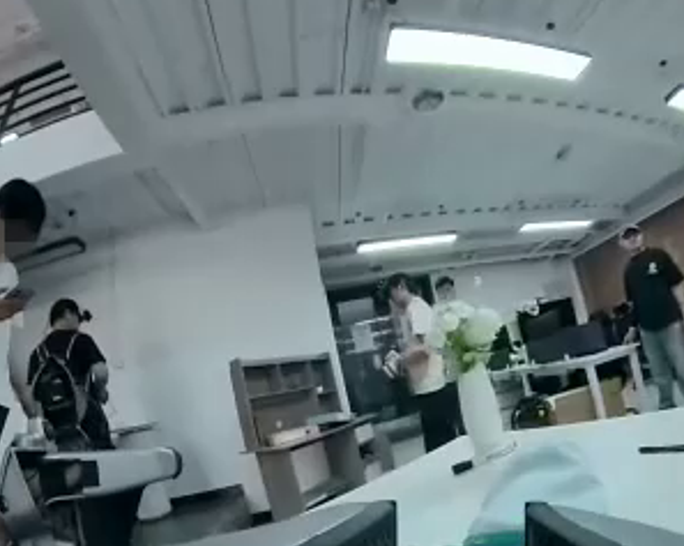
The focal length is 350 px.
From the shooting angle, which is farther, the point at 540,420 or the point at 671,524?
the point at 540,420

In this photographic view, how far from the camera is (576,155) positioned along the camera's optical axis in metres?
3.207

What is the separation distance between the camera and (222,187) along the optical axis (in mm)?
3248

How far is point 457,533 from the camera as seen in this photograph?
0.315 m

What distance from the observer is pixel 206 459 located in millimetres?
2809

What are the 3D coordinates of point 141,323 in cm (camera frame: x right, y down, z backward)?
(-185.4, 40.1, -319.8)

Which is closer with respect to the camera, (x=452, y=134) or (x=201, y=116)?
(x=201, y=116)

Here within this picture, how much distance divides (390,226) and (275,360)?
93.90 inches

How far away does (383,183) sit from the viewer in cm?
357.4

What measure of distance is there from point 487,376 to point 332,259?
12.655ft

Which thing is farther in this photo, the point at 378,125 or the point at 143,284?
the point at 143,284

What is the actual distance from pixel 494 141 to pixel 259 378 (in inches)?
112.09

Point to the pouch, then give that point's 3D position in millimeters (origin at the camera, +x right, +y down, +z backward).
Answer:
(519,489), at (180, 235, -295)

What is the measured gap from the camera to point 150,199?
319.5 cm

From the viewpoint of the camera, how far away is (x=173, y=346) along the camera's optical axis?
313.0 centimetres

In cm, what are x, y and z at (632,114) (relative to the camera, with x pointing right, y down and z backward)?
(262.0, -170.6, -252.8)

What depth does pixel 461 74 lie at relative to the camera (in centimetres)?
229.7

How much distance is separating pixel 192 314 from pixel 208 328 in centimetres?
20.3
